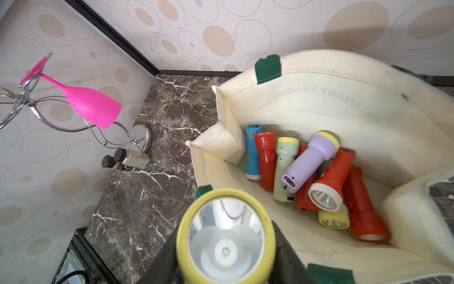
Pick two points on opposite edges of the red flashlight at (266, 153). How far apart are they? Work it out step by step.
Physical size ≈ 12.6 cm
Opposite edges: (264, 131), (271, 191)
Apparent size = √((271 - 264)² + (191 - 131)²) = 60 px
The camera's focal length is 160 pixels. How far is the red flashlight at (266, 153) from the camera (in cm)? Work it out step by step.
Distance = focal length · physical size / apparent size = 160 · 12.6 / 60 = 33.6 cm
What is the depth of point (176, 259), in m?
0.068
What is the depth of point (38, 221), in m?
0.554
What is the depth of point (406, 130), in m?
0.190
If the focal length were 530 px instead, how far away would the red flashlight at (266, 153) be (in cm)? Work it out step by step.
Distance = focal length · physical size / apparent size = 530 · 12.6 / 60 = 111.3 cm
